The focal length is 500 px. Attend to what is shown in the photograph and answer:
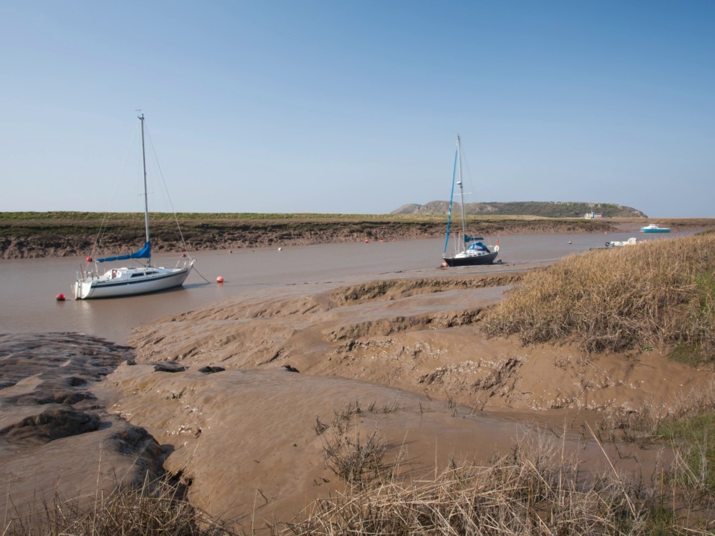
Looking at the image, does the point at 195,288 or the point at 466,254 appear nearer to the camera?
the point at 195,288

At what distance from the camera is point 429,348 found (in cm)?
797

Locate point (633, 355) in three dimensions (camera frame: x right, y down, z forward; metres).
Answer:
(3.65, 1.16, 6.69)

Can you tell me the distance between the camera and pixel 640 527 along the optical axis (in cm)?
263

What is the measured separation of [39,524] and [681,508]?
3.96 metres

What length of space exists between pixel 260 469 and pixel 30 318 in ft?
46.8

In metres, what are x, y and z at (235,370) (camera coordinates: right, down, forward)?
(-1.88, 1.58, 7.63)

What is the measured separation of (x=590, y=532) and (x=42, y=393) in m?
7.34

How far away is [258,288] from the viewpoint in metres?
18.9

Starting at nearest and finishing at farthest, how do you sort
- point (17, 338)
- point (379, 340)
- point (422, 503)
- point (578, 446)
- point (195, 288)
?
point (422, 503)
point (578, 446)
point (379, 340)
point (17, 338)
point (195, 288)

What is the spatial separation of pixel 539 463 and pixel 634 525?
28.8 inches

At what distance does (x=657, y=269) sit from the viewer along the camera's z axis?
8323 mm

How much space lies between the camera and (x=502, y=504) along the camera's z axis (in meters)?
2.72

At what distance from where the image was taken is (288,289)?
16.4 meters

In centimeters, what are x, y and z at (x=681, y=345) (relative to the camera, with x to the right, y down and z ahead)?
(421, 101, 659)

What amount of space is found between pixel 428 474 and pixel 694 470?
181cm

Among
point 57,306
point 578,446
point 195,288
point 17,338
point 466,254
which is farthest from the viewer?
point 466,254

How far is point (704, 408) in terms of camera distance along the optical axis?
5.06 metres

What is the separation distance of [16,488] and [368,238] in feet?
148

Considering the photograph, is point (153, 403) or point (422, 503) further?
point (153, 403)

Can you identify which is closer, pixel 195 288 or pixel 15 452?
pixel 15 452

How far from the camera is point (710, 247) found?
1074 cm

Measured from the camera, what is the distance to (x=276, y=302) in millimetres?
13178
